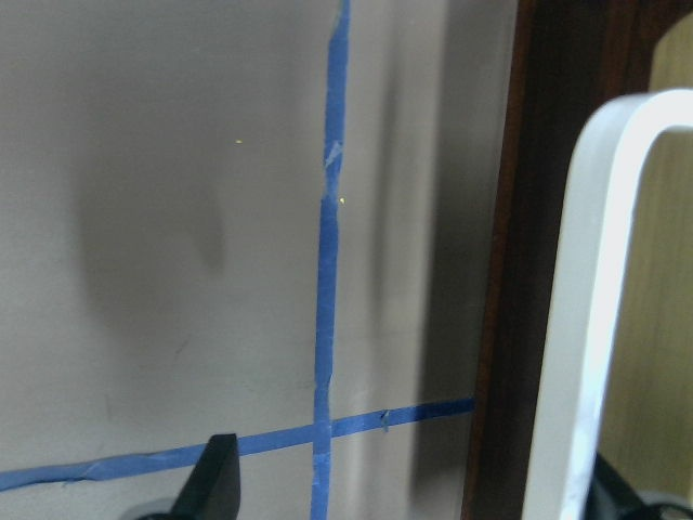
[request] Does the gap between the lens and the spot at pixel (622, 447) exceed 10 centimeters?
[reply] yes
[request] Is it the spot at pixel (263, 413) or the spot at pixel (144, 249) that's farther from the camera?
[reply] spot at pixel (263, 413)
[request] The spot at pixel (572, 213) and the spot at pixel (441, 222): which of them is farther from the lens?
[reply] spot at pixel (441, 222)
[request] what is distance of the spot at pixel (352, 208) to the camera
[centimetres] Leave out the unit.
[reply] 25.3
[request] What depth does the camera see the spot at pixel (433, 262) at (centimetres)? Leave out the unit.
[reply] 27.9
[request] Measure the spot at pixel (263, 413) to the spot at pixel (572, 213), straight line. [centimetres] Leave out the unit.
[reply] 17.7
